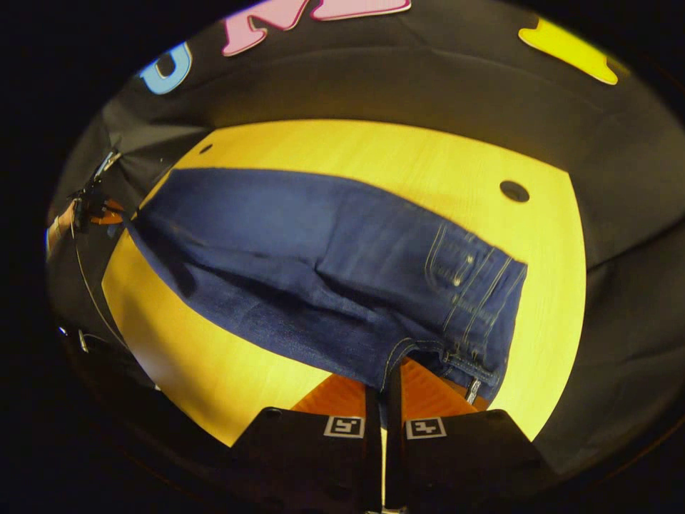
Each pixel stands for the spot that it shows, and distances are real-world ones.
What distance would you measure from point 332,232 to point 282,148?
30.3 centimetres

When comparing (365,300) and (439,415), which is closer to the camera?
(439,415)

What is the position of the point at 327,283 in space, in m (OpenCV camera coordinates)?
(-0.017, 0.035, 0.260)

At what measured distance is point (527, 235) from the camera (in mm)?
240

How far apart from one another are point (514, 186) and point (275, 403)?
501mm

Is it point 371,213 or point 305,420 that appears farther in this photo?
point 371,213

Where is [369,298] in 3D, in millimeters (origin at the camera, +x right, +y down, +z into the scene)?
(28, 50, 239)

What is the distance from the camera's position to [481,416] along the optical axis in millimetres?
52

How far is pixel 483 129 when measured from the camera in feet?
0.982

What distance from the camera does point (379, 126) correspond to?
0.407 m

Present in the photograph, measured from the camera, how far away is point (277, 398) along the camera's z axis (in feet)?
0.716

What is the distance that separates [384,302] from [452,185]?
229 mm

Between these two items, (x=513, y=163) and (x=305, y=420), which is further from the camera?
(x=513, y=163)

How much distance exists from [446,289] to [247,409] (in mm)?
310

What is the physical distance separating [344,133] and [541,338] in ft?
1.731

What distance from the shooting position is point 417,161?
1.123 feet

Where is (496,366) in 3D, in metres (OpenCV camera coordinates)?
(0.154, 0.130, 0.169)

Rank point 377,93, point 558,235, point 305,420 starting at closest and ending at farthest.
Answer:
1. point 305,420
2. point 558,235
3. point 377,93

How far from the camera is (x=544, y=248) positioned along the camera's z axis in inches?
8.87

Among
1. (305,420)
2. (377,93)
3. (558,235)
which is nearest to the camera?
(305,420)

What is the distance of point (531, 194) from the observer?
266mm

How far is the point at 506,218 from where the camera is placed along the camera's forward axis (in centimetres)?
26.0

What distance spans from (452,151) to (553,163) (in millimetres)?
230
